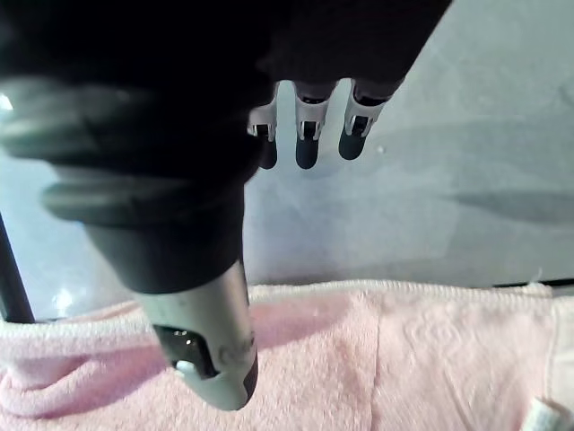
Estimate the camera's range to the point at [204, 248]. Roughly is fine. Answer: Maybe 6 centimeters.
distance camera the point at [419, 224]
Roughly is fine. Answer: 23 centimeters from the camera.
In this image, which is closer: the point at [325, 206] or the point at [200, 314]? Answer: It looks like the point at [200, 314] is nearer.
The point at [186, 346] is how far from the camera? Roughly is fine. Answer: Approximately 7 centimeters.
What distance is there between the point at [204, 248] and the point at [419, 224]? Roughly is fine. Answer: Straight line: 22 centimeters.
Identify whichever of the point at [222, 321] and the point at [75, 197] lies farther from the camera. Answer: The point at [222, 321].
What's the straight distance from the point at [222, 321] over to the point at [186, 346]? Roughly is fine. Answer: 1 centimeter or so.
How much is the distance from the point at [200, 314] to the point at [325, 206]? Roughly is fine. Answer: Somewhere around 18 centimeters.
